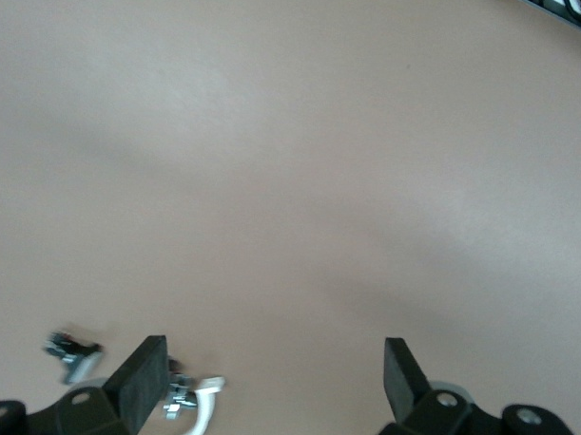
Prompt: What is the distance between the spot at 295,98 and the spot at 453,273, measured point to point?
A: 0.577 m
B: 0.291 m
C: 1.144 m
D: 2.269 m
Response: B

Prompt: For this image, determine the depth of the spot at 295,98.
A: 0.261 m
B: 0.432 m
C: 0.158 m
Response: B

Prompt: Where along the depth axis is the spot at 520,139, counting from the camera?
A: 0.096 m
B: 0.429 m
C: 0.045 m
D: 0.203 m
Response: B

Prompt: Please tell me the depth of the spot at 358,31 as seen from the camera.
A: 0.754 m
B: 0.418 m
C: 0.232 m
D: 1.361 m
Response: B

